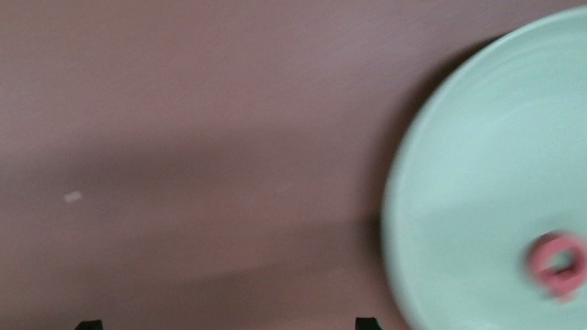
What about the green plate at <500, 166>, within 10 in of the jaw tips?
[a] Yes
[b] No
a
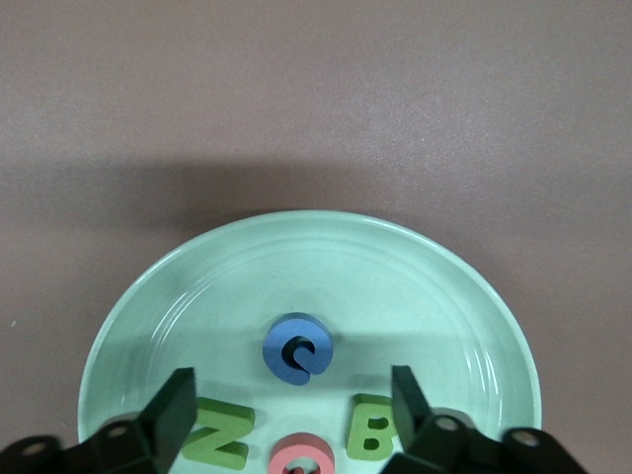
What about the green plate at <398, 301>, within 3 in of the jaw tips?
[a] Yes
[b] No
a
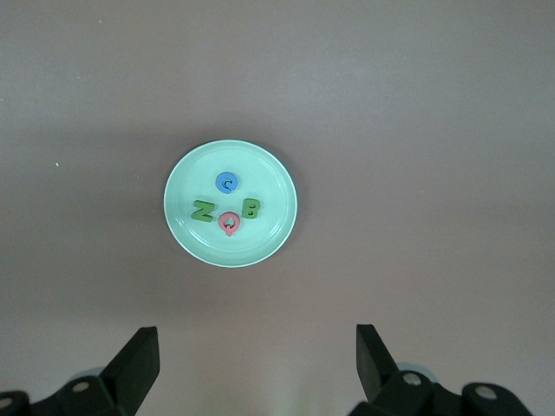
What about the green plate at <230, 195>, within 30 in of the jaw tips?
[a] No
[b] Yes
b
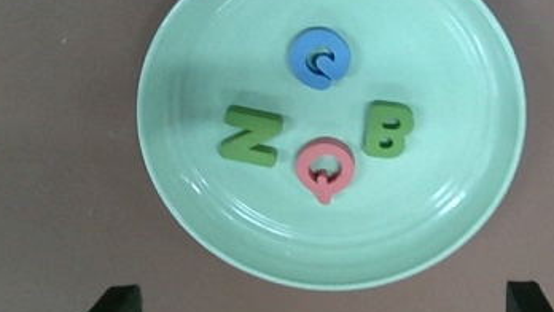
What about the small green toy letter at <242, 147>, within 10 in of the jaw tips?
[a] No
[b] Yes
b
